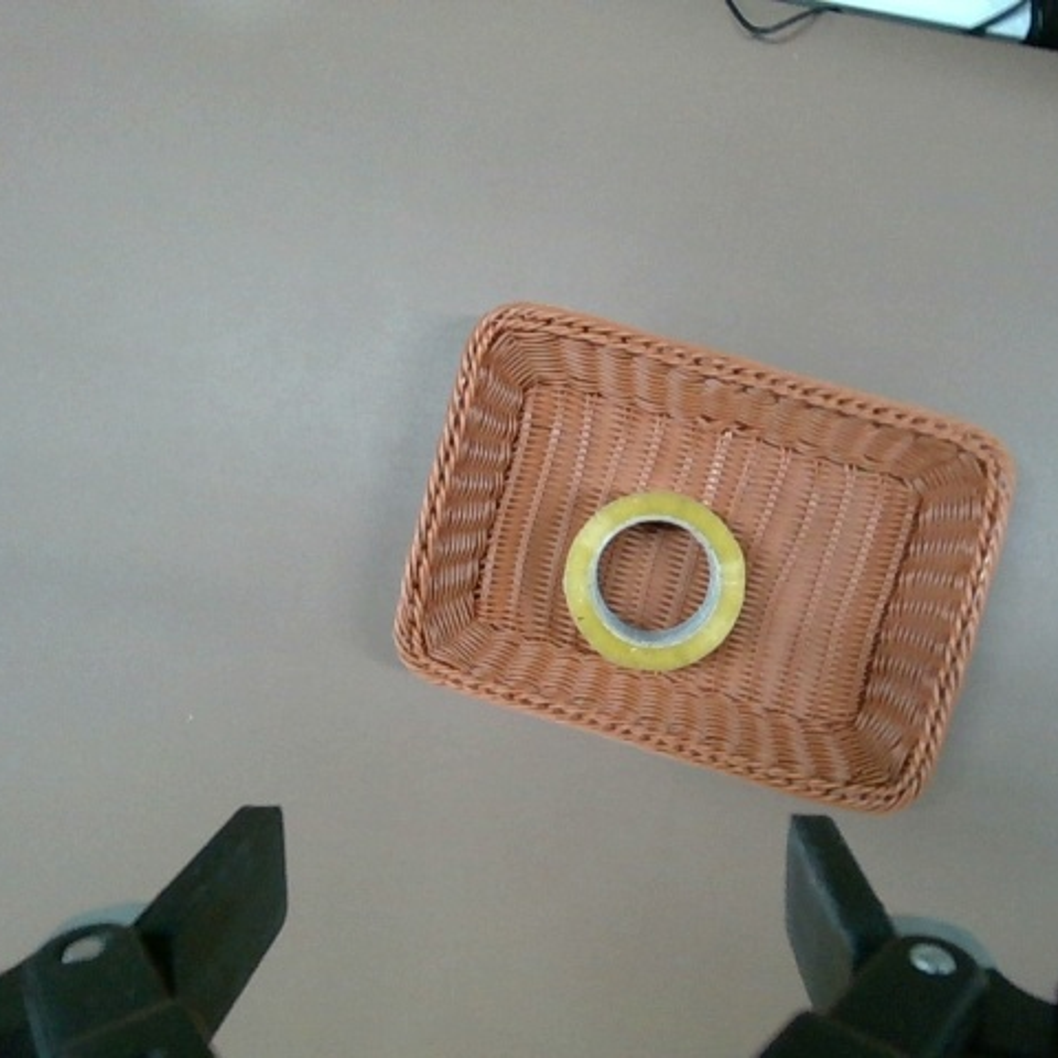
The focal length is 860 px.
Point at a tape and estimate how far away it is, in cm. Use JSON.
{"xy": [635, 649], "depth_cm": 56.9}
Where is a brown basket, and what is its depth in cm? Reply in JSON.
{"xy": [865, 505], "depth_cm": 57.5}
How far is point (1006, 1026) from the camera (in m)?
0.099
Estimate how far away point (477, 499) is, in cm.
57.0
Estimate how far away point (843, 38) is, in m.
0.571
